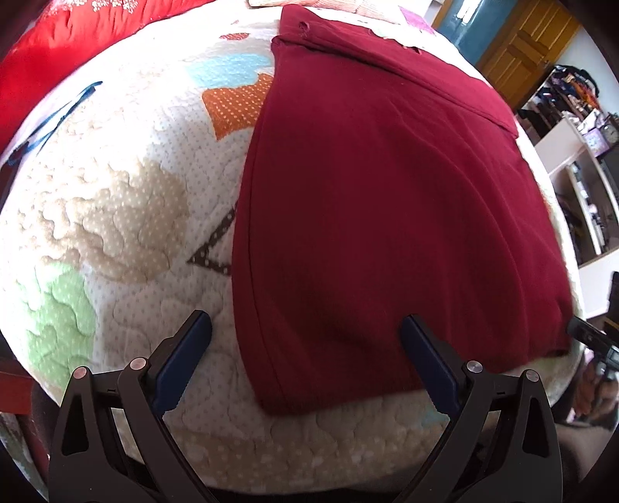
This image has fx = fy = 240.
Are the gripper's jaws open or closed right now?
The gripper is open, with its two fingers spread well apart.
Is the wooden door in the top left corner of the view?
No, it's at the top right.
Are the camera and the dark red garment seen at (387,186) more than 6cm apart? True or false?
True
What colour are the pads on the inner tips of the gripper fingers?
The pads are dark navy blue.
